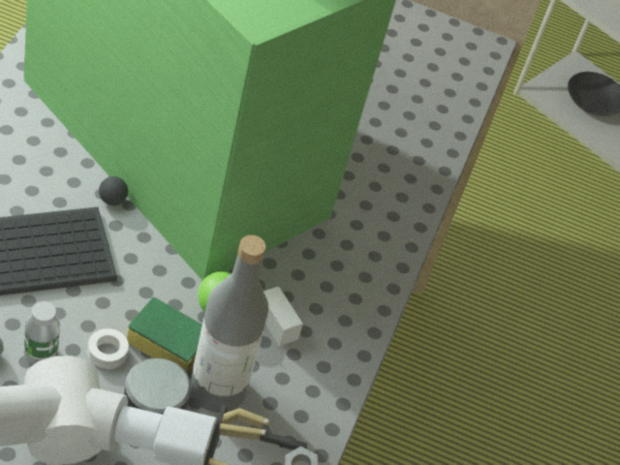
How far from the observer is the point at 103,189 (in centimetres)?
198.2

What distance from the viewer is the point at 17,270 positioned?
1883mm

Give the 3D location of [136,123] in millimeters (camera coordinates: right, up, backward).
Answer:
(-241, 151, -1913)

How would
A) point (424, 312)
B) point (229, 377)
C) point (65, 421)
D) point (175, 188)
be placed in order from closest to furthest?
point (65, 421), point (229, 377), point (175, 188), point (424, 312)

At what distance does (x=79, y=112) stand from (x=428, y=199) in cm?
54.7

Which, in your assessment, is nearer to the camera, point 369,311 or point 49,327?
point 49,327

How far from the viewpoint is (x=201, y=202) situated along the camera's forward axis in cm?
186.2

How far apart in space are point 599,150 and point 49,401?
2020 millimetres

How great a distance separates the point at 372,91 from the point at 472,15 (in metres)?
0.277

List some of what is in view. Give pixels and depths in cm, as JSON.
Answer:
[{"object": "sponge", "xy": [166, 333], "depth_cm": 183.2}]

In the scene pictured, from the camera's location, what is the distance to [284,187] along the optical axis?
1906 mm

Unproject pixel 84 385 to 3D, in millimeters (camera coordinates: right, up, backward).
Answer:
(-273, -185, -1674)

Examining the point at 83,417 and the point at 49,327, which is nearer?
the point at 83,417

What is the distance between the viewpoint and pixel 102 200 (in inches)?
78.47

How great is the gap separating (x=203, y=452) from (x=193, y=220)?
0.383m

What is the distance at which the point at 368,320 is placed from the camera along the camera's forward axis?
1960 millimetres

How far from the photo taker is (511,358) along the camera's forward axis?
2.893m

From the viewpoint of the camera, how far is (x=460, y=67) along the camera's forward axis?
2.352 metres
